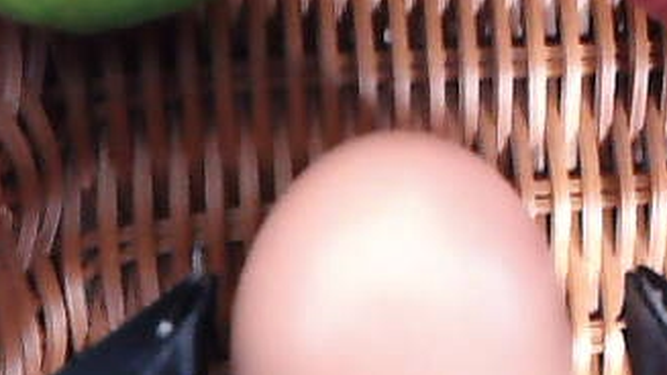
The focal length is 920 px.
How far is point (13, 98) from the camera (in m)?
0.129
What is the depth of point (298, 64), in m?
0.138
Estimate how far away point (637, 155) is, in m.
0.148
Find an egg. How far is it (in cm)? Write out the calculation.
Pixel: (400, 333)
Edges: (231, 349), (570, 349)
Size in the image = 570 - 231 = 339 px
Real size: about 4.2 cm
Distance = focal length * real size / size in the image = 920 * 4.2 / 339 = 11.4 cm
